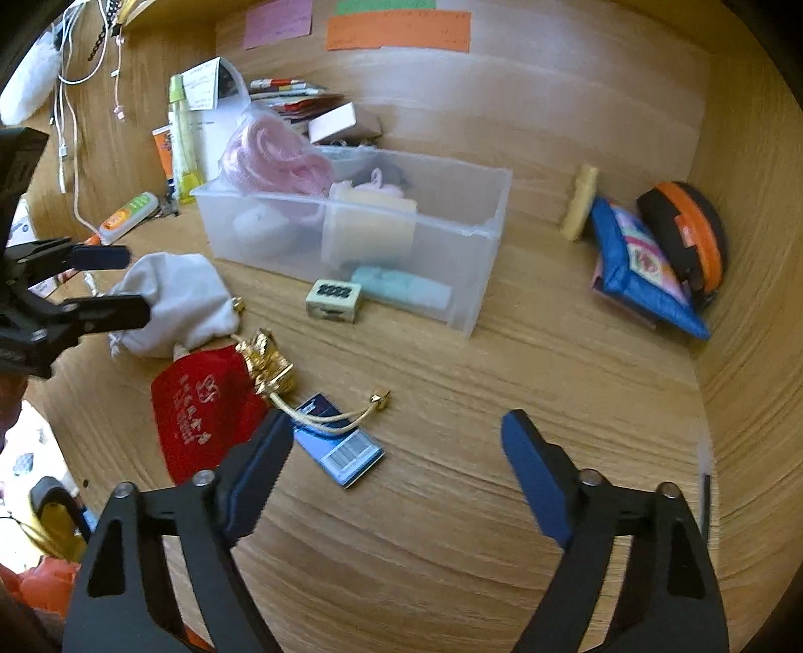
I'm curious how wide the small pale cube @ (334, 300) is. Report lengths in cm. Answer: 3.7
Need depth of the small pale cube @ (334, 300) from the camera. Report lengths in cm. Answer: 20.2
How far back from the lens is the barcode @ (342, 452), in cm? Answer: 13.8
